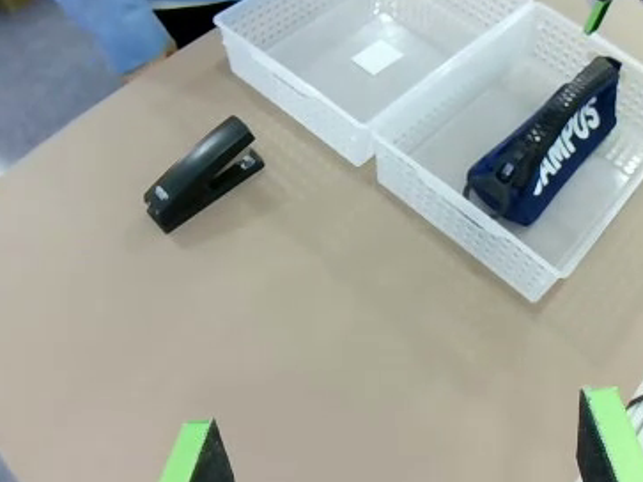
* **length estimate for the black stapler:** 12 cm
